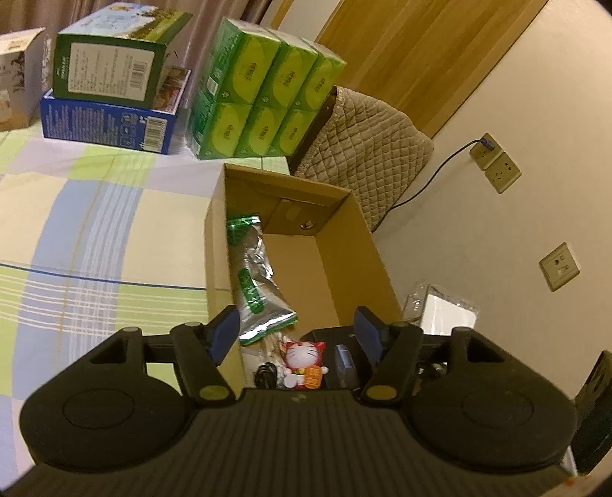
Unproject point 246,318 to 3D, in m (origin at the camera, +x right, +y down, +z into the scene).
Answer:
(-0.066, 0.097, 0.352)

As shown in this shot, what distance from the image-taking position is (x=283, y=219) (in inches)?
18.30

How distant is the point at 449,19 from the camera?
1.538 ft

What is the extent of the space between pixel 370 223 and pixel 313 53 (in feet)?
2.131

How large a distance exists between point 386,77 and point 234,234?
55.9 cm

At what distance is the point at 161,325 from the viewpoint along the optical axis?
0.324m

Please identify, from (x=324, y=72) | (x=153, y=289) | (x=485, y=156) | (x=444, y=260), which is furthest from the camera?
(x=444, y=260)

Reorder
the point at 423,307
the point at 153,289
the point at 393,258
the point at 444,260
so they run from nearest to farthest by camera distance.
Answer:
the point at 423,307
the point at 153,289
the point at 444,260
the point at 393,258

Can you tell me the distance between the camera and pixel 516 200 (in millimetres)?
570

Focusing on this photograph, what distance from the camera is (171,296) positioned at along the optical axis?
13.87 inches

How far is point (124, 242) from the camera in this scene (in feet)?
1.170

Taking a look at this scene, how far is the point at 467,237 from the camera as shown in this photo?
2.310ft

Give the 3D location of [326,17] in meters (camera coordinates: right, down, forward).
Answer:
(0.063, -0.503, 0.488)

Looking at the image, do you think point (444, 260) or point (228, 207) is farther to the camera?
point (444, 260)

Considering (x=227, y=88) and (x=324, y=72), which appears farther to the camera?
(x=324, y=72)

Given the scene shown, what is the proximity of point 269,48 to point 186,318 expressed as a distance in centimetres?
42.7

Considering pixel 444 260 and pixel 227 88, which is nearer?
pixel 227 88

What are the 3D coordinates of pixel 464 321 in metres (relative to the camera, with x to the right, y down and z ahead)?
(0.147, 0.070, 0.214)

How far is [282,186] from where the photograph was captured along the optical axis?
1.325 ft

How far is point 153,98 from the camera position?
1.264 feet

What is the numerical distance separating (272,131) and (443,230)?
22.43 inches

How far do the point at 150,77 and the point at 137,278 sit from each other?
1.014 ft

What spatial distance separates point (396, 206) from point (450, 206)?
0.631 feet
